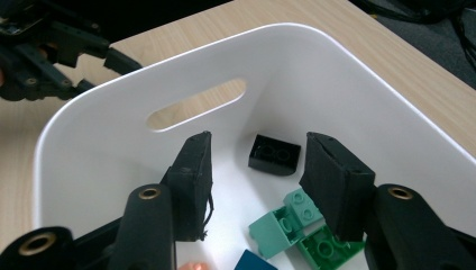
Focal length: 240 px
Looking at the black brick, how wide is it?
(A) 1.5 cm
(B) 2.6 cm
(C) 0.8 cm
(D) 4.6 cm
D
